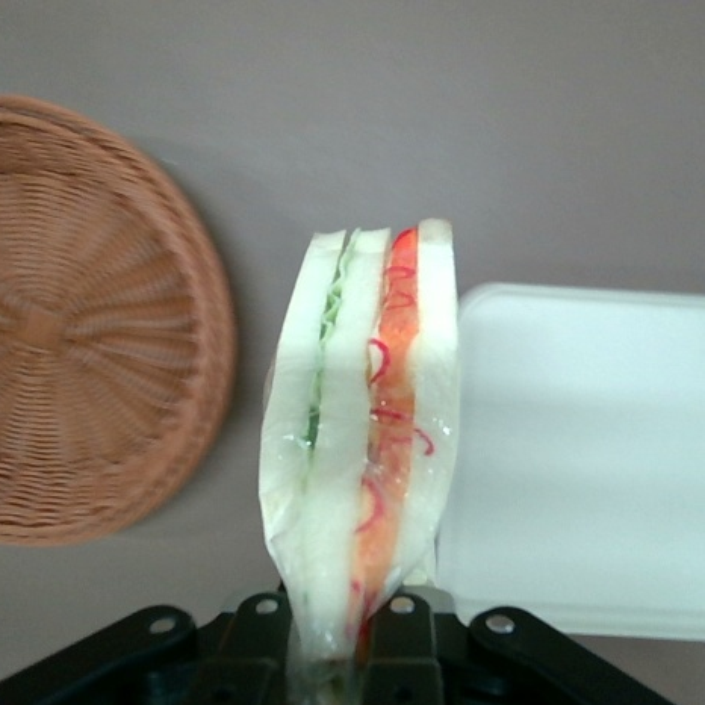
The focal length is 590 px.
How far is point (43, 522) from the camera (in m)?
0.406
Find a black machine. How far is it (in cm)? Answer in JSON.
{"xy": [155, 669], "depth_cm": 10.1}
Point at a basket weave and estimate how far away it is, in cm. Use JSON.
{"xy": [74, 333], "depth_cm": 41.6}
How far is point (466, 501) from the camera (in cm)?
45.0
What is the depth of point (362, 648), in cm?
11.3
